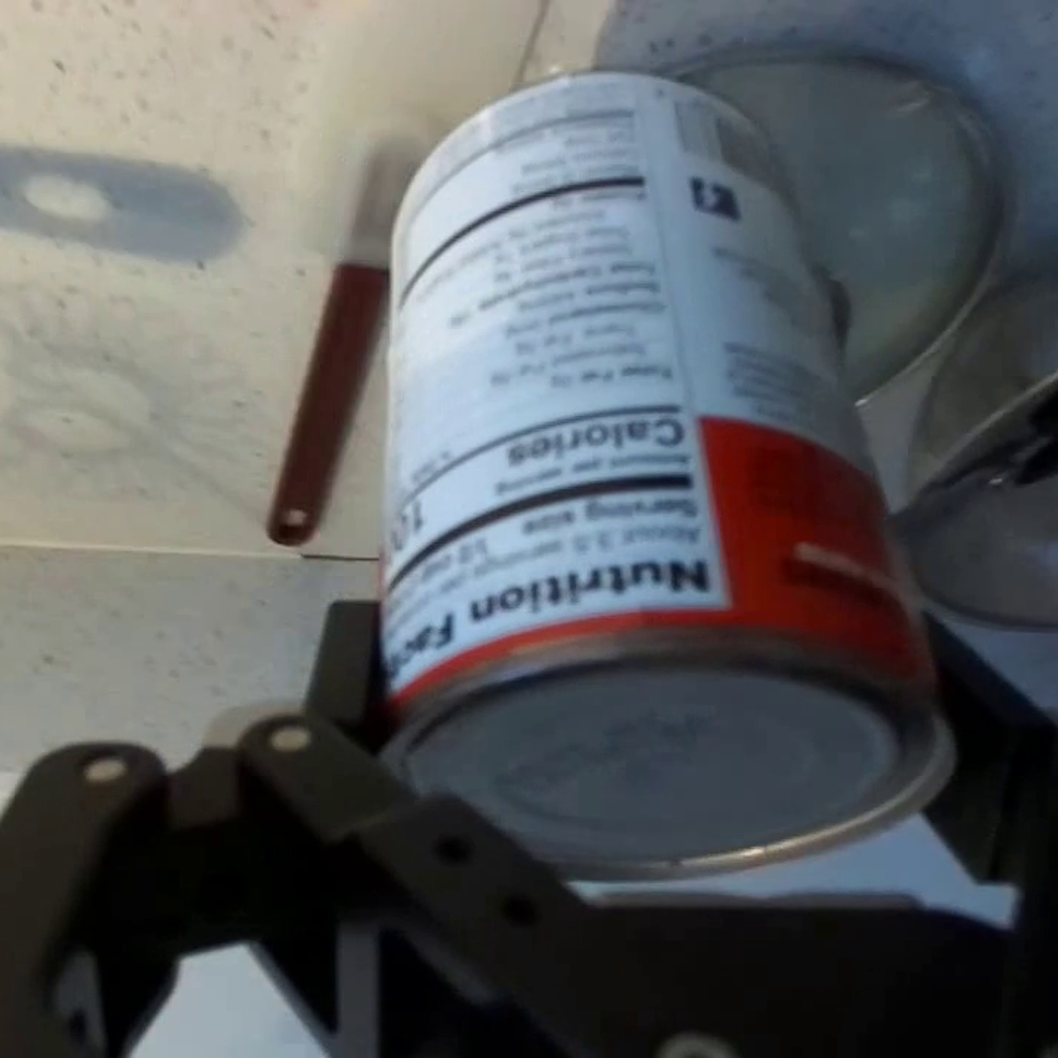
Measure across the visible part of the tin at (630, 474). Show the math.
True size ≈ 6.6 cm
Opposite edges: (384, 524), (861, 429)
Size in the image = √((861 − 384)² + (524 − 429)²) = 486 px
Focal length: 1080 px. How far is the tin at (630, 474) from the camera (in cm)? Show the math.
Depth = focal length × true size ÷ size in the image = 1080 × 6.6 ÷ 486 = 14.7 cm
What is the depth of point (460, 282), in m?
0.159
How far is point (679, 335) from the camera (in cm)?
14.1
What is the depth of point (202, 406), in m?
0.394
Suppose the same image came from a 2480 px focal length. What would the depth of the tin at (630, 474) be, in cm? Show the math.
Depth = focal length × true size ÷ size in the image = 2480 × 6.6 ÷ 486 = 33.7 cm
